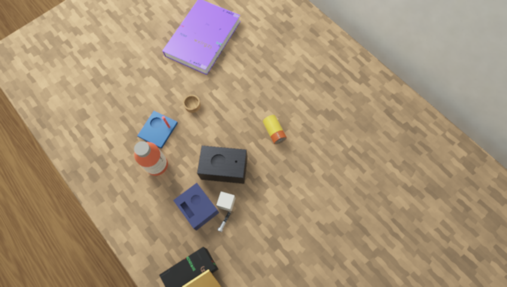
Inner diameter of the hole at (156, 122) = 2.9 centimetres
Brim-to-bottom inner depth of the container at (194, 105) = 1.4 centimetres
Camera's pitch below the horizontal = 69 degrees
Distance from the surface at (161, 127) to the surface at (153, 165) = 12.4 centimetres
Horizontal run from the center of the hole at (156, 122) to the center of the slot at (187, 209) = 23.2 centimetres
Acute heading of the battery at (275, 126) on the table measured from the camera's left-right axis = 66 degrees
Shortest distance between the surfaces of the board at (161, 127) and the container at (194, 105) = 3.6 centimetres
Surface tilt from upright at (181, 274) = 90 degrees
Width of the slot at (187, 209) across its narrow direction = 1.2 centimetres
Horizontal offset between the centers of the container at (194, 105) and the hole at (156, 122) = 9.6 centimetres
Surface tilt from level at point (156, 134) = 0 degrees
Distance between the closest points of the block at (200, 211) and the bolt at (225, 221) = 1.6 centimetres
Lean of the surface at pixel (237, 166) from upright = 90 degrees
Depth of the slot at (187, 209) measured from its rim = 1.2 centimetres
